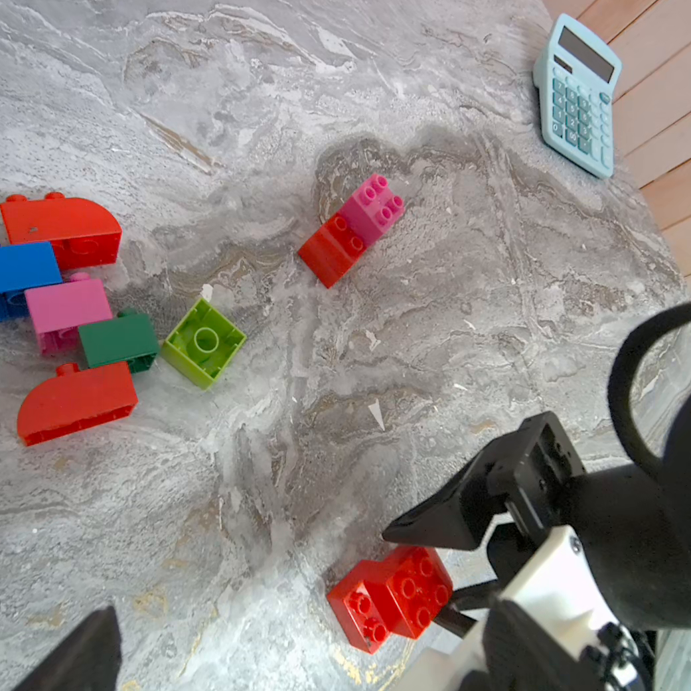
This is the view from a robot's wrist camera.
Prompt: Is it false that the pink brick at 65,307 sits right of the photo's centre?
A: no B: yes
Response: B: yes

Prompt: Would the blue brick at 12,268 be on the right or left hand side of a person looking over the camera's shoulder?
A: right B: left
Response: B: left

